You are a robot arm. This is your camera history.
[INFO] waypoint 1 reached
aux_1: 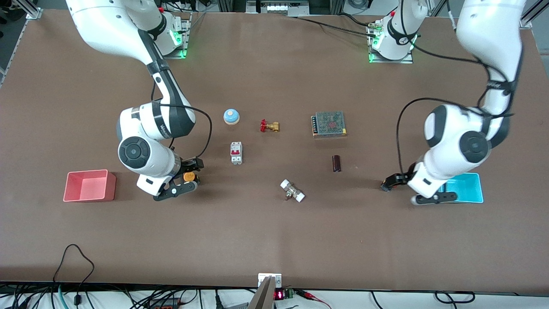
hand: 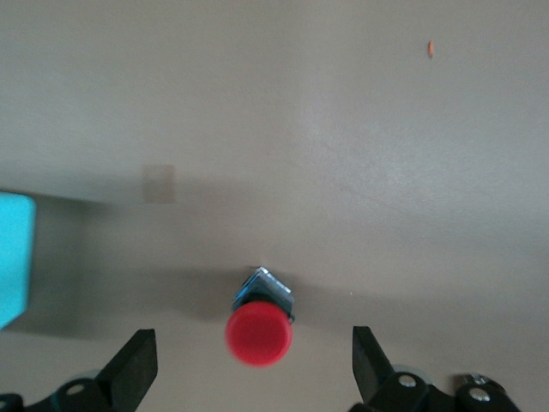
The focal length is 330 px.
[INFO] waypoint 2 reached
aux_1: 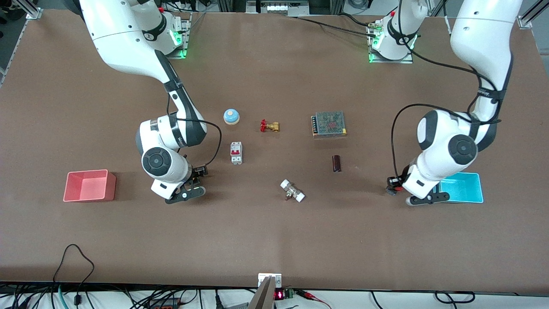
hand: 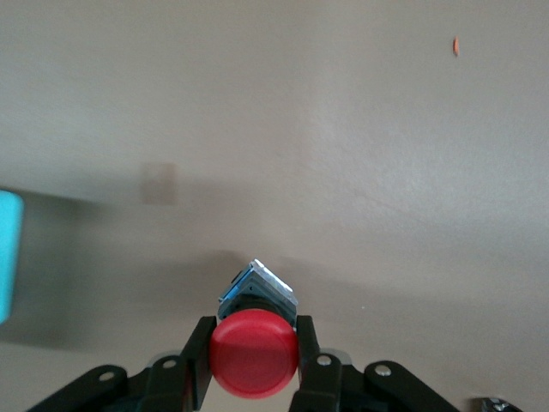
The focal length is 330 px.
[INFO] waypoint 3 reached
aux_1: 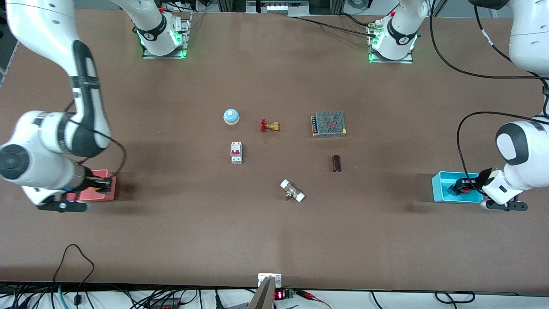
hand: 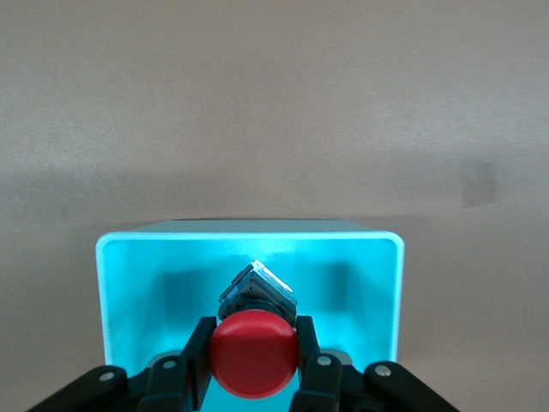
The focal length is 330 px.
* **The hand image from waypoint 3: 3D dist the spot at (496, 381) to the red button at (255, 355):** 22 cm
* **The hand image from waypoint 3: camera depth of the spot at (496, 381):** 25 cm
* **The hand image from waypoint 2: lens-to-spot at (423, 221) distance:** 24 cm
